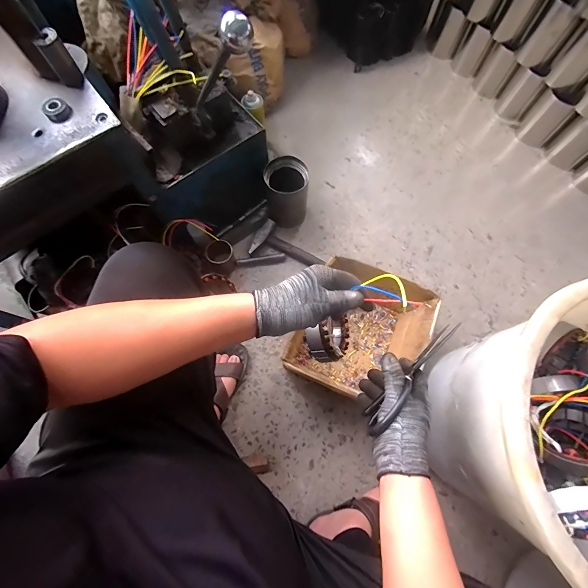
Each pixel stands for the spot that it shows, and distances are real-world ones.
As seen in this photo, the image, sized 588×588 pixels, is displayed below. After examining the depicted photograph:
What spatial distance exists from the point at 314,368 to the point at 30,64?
0.825 metres

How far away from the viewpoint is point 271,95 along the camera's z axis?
1.056m

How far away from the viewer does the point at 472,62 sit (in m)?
1.119

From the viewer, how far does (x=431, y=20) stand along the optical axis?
1145mm

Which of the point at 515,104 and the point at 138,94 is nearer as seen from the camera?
the point at 138,94

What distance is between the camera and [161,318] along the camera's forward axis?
0.353m

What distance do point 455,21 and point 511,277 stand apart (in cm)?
91.2

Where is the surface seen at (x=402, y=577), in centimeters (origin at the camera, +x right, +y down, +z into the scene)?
(10.7, 27.8, 31.0)

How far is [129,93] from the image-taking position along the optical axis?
63.5 cm

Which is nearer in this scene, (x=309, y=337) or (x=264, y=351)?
(x=309, y=337)

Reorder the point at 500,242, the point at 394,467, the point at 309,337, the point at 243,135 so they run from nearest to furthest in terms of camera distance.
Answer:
the point at 394,467 → the point at 309,337 → the point at 243,135 → the point at 500,242

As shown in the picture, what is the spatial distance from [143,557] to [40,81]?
0.735m

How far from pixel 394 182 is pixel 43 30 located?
89.4cm

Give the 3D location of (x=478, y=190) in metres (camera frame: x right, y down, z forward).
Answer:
(0.617, -0.347, 1.057)

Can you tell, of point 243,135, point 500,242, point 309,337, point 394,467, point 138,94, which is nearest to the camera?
point 394,467

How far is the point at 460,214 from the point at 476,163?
0.222m

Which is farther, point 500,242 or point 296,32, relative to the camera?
point 296,32

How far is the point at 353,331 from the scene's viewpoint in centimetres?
84.2

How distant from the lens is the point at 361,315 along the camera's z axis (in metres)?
0.860

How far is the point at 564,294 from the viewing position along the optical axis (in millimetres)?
406

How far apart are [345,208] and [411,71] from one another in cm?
67.6

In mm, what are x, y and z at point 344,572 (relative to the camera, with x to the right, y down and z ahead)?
(62, 342, 387)

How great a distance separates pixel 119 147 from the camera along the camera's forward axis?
549mm
